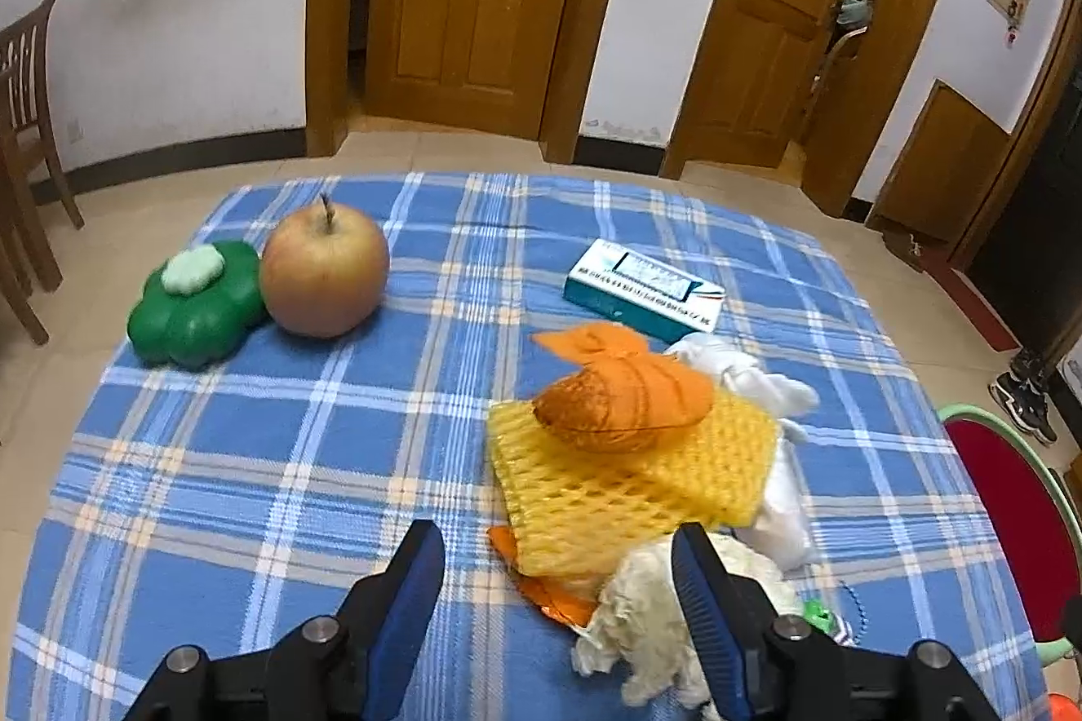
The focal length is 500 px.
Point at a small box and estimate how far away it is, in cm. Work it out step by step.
Pixel: (667, 302)
Edges: (575, 265), (715, 323)
Span in pixels = √((715 - 575)² + (323 - 265)²) = 152 px
Actual span ≈ 8.8 cm
Depth = focal length × actual span / span in pixels = 500 × 8.8 / 152 = 28.9 cm
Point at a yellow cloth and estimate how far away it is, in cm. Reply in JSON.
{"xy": [576, 509], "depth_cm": 16.4}
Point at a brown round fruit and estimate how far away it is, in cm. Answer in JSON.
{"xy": [326, 254], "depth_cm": 20.6}
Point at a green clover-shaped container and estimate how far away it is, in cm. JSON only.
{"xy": [200, 329], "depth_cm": 20.1}
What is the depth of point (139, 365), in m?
0.20
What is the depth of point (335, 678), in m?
0.06
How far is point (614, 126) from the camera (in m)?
1.65
